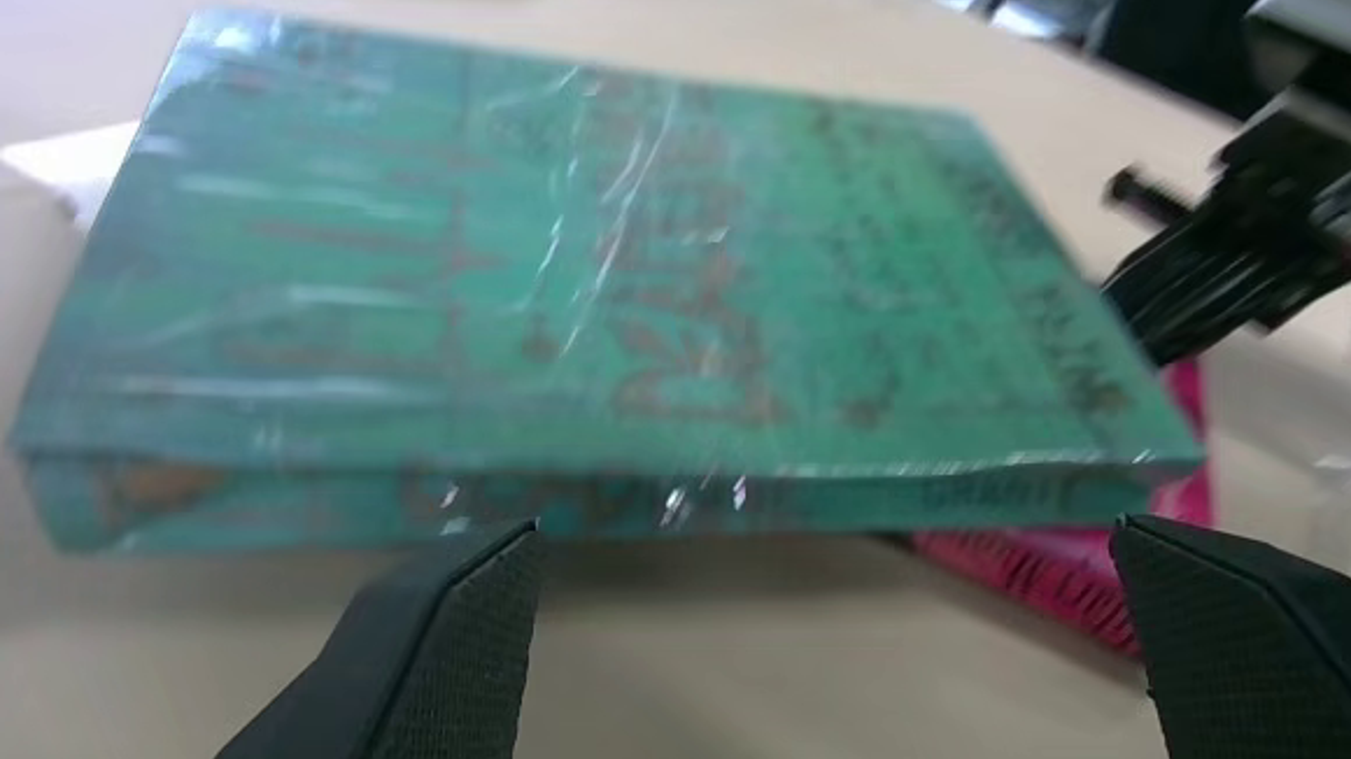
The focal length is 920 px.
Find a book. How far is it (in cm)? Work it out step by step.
Position in the image: (609, 310)
Endpoints: (70, 283), (1073, 263)
Span in the image = sqrt((1073 - 70)^2 + (283 - 263)^2) = 1003 px
Real span ≈ 23.3 cm
Depth = focal length * real span / span in the image = 920 * 23.3 / 1003 = 21.4 cm
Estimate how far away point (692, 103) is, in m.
0.272
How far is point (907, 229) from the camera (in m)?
0.252
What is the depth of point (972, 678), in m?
0.205
